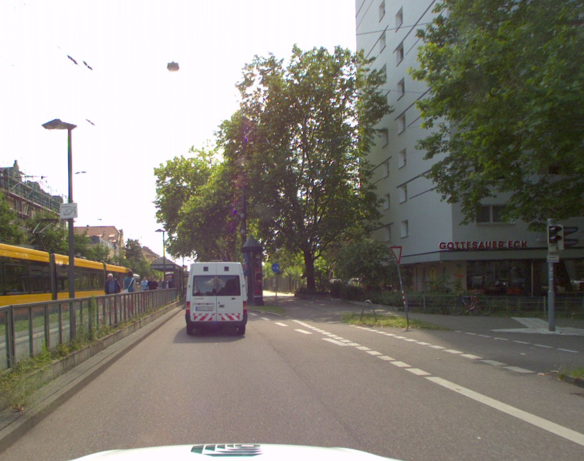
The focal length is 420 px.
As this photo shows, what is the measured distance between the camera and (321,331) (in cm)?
1474

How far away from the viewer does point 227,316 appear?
12.3 meters

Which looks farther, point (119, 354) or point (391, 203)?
point (391, 203)

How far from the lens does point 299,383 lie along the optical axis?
21.8 ft

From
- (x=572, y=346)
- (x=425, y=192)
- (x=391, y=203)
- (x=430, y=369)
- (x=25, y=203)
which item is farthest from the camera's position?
(x=25, y=203)

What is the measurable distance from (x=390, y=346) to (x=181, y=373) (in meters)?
5.93

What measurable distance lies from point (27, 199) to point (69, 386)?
61464 mm

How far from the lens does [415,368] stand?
805 centimetres

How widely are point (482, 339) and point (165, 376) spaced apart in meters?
9.27

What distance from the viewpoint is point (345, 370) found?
7836mm

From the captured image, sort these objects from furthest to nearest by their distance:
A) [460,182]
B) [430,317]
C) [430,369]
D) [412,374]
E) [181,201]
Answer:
[181,201], [460,182], [430,317], [430,369], [412,374]

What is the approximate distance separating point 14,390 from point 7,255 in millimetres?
14513

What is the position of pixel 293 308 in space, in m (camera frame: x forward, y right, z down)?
(26.59, -0.05, 4.86)

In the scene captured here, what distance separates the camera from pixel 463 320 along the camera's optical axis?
1772cm

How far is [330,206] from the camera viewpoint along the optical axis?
3566 centimetres

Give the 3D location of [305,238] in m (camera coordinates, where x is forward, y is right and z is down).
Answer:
(34.72, 0.81, 0.72)

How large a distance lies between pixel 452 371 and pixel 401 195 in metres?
29.9

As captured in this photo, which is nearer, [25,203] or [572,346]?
[572,346]

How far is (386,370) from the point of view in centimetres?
779

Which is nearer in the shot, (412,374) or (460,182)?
(412,374)

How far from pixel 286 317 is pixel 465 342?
34.6 ft

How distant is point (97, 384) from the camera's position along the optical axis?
6.11 m

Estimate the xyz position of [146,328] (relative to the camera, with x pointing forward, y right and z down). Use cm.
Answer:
(1393, -513, 332)
